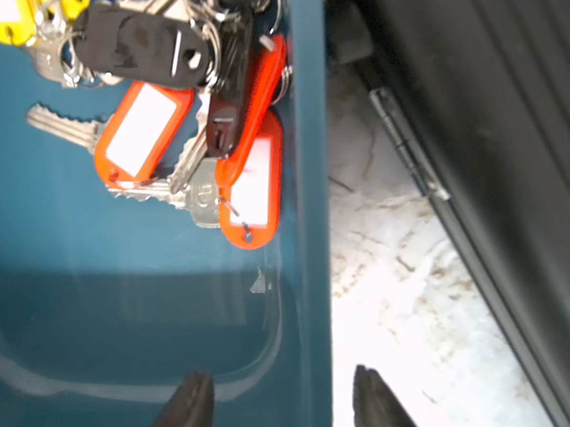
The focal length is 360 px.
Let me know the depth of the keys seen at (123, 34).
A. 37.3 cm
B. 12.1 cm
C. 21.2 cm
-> B
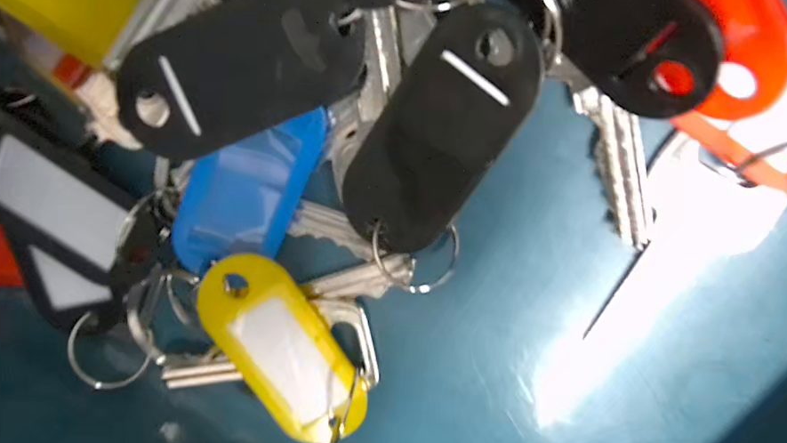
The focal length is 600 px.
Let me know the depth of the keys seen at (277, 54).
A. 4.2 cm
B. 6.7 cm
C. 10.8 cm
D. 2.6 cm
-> C
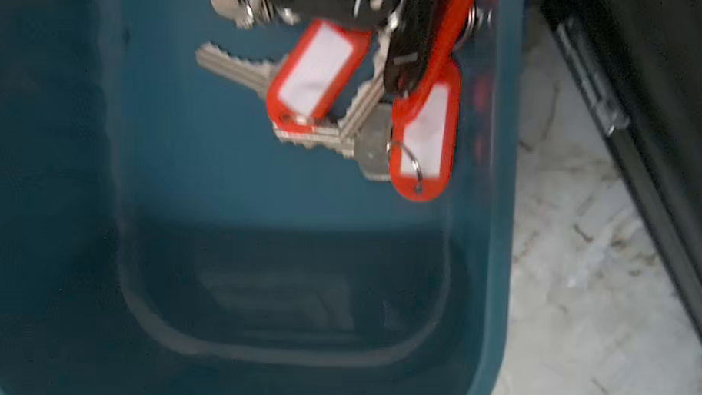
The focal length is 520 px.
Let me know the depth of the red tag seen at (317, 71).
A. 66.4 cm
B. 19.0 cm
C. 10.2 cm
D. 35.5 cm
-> B
